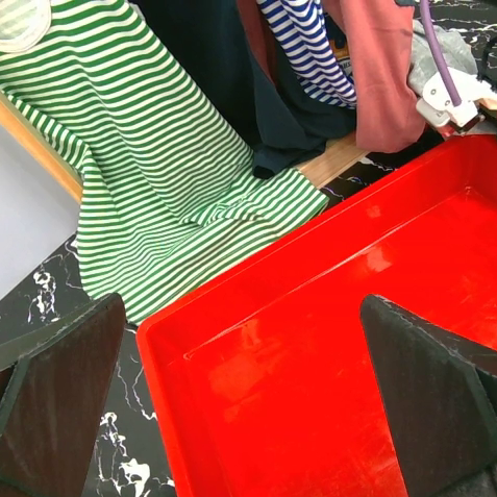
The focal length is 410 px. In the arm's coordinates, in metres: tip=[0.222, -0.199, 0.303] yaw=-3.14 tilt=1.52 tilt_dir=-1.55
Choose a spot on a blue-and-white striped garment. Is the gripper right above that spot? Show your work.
Blue-and-white striped garment: pixel (295, 20)
Where the gripper would land: (355, 456)
Offset right in the image ≈ 0.027 m, after correcting for the viewing angle (in raw pixels, the point is left of the landing spot)
Offset up in the image ≈ 0.289 m
Image right, in the arm's axes = (cos(yaw), sin(yaw)) = (cos(-3.14), sin(-3.14)) = (-1.000, -0.002)
Image up, in the arm's axes = (-sin(yaw), cos(yaw)) = (0.002, -1.000)
Move = offset right × image right + offset up × image up = 0.027 × (-1.000, -0.002) + 0.289 × (0.002, -1.000) = (-0.026, -0.289) m
Goal = tip + move = (0.222, -0.199) + (-0.026, -0.289) = (0.196, -0.488) m
Length of the move = √((-0.026)² + (-0.289)²) = 0.290 m
Lined up (within 0.02 m)? 0.290 ≥ 0.02, so no
